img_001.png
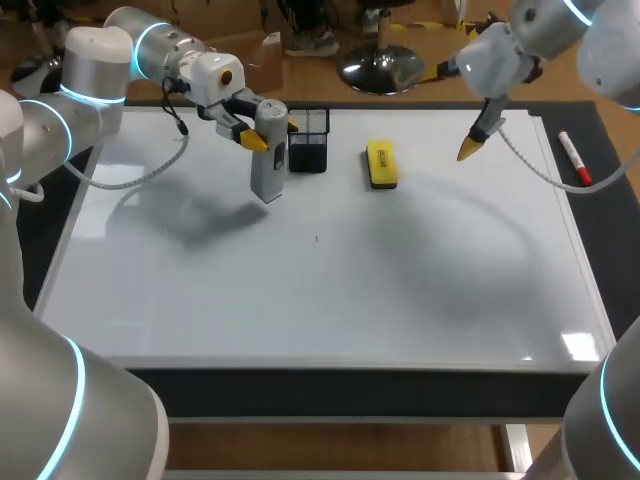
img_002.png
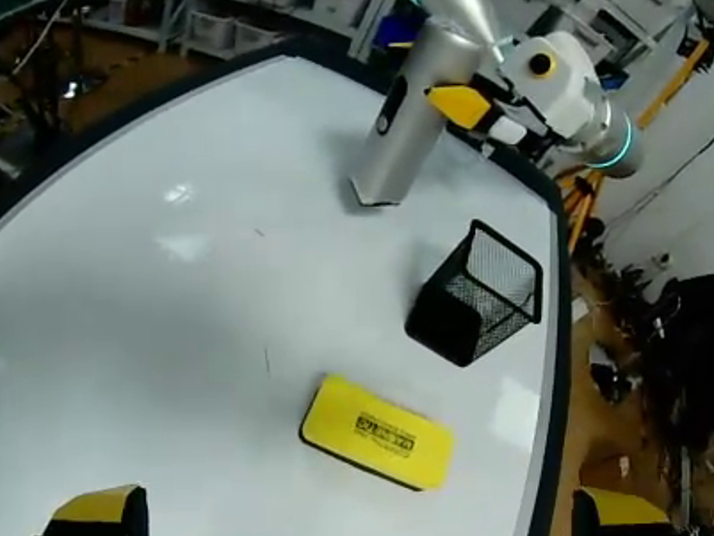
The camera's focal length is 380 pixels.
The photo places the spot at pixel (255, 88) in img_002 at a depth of 52.0 cm.
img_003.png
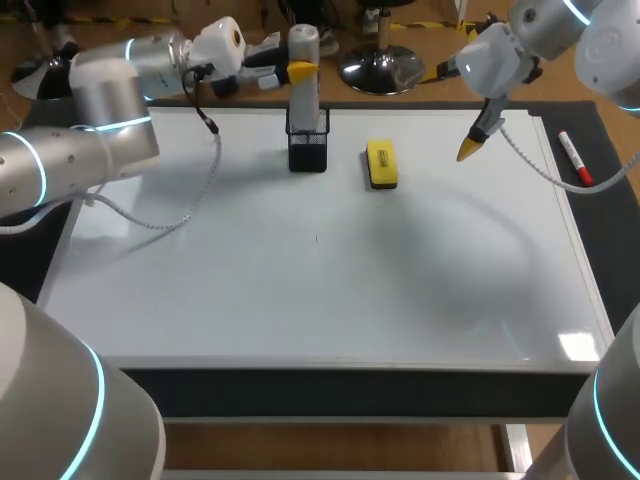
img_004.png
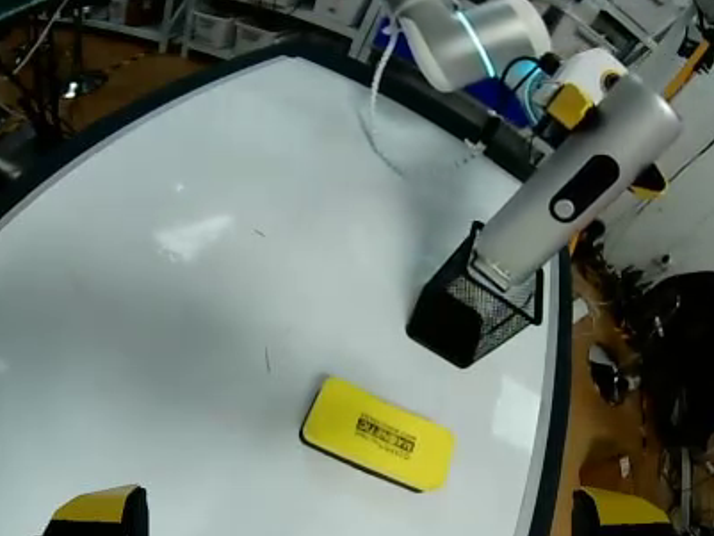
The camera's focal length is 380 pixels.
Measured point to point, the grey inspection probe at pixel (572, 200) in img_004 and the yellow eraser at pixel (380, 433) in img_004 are 20.2 cm apart.
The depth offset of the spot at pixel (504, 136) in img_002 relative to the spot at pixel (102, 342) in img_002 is 4.2 cm.
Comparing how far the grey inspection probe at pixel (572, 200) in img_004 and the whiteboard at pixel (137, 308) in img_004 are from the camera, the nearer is the grey inspection probe.
